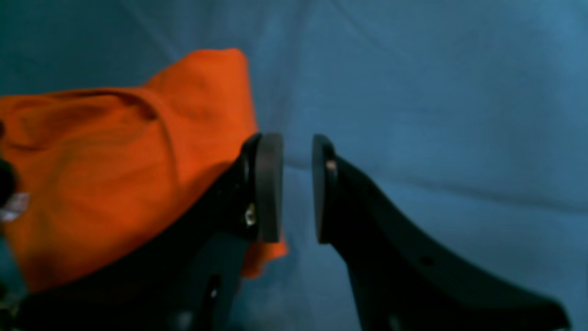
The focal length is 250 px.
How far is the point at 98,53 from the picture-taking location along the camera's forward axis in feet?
0.723

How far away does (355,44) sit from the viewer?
18.5 centimetres

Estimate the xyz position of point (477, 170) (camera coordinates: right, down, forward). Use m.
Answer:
(0.123, 0.003, 0.169)

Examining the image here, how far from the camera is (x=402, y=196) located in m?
0.173

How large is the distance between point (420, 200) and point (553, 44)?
0.457 feet

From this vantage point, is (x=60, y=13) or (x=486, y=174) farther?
(x=60, y=13)

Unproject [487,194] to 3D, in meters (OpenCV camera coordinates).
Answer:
(0.129, 0.019, 0.167)

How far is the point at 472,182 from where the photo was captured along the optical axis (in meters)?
0.169

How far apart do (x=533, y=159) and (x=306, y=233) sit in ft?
0.524

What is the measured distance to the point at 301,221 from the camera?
0.593ft

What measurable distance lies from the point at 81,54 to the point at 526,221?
1.227 feet

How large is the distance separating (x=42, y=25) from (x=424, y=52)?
33.7 centimetres

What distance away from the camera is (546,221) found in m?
0.162

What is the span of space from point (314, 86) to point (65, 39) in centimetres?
23.5

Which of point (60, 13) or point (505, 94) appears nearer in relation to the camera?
point (505, 94)

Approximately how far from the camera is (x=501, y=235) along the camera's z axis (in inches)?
6.49

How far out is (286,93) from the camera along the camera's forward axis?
0.188 meters

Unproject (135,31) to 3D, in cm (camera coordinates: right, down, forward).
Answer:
(-13.9, -11.8, 21.8)

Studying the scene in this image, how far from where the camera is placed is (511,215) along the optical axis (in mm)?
165

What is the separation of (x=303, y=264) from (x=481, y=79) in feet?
0.585
